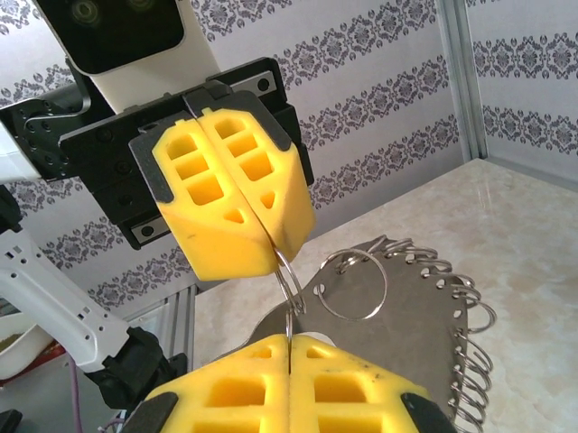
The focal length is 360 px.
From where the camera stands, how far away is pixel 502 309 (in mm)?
459

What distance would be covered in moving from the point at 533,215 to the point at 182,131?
0.629 m

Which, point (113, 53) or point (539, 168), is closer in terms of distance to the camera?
point (113, 53)

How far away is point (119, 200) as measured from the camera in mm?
156

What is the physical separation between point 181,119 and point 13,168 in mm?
202

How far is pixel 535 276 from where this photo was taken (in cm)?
48.1

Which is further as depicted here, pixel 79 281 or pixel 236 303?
pixel 79 281

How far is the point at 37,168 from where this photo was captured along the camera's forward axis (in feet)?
0.829

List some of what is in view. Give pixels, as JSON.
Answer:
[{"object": "small split ring", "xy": [291, 280]}, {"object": "keyring", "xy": [386, 287]}]

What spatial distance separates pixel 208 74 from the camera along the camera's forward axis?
0.160 metres

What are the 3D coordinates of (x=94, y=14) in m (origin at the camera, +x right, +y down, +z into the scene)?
(-0.066, -0.070, 0.119)

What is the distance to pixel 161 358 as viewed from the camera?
0.509 metres

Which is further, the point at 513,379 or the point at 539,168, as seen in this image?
the point at 539,168

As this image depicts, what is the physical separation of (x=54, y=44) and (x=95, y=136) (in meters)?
0.609

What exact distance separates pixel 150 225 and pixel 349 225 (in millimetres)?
631

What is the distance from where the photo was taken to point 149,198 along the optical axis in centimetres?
16.3

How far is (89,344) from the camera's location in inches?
17.05

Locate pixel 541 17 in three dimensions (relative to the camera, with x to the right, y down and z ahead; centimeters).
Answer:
(39.5, -31.8, 55.1)
